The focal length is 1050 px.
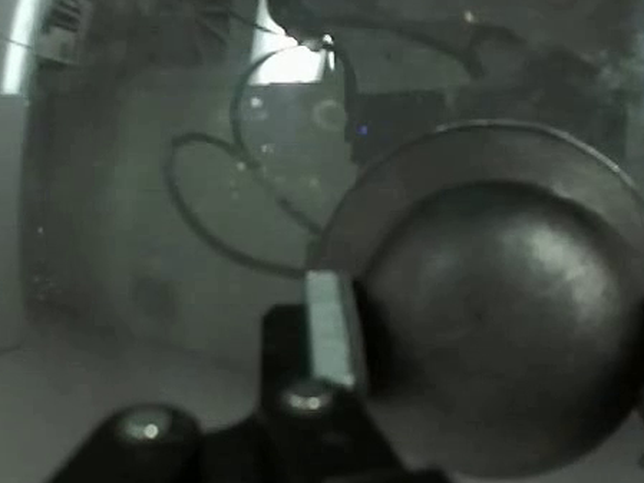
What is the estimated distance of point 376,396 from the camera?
6.32 inches

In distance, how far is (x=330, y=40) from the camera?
21.4 cm

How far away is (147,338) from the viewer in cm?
22.7

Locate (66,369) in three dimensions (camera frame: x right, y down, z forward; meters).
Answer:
(-0.056, 0.028, 0.229)

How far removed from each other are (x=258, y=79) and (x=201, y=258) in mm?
40

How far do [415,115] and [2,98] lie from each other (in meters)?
0.087

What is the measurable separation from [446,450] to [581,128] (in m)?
0.082

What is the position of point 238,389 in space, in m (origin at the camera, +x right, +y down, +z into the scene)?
(-0.018, 0.031, 0.222)

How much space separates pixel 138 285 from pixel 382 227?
0.076 meters

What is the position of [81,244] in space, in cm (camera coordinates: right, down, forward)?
(-5.2, 0.1, 22.6)

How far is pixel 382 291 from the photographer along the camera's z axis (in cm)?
16.2

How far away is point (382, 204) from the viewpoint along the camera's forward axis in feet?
0.564

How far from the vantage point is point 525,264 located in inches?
6.23

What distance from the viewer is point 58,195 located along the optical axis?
0.225 m

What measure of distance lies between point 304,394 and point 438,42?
107mm

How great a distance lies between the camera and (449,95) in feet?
0.695

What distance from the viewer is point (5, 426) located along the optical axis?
23.1cm

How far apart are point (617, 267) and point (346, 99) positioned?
7.5 centimetres
